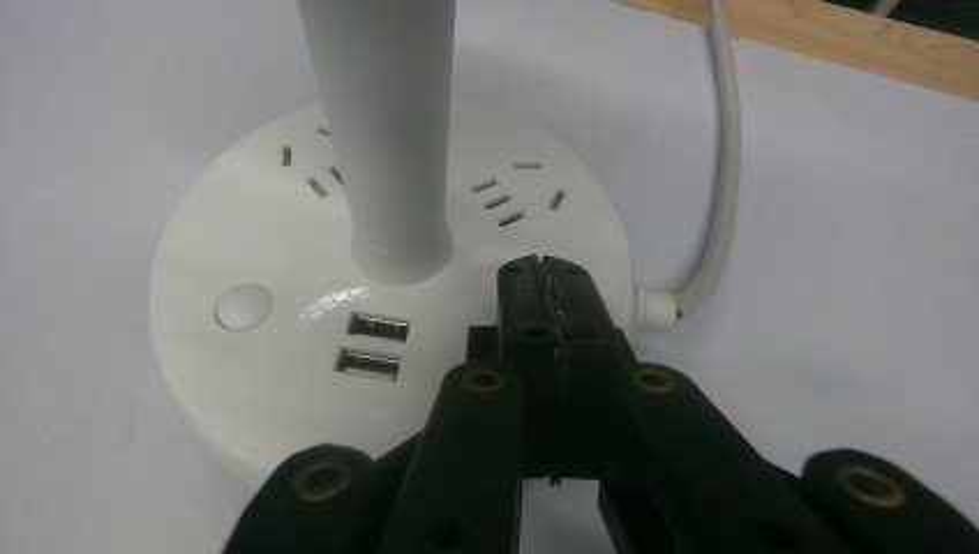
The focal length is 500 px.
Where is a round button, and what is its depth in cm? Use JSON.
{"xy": [243, 308], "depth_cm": 11.1}
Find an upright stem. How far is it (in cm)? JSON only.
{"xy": [382, 139], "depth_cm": 8.3}
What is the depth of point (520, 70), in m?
0.21
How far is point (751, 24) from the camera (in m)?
0.28
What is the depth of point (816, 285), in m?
0.17
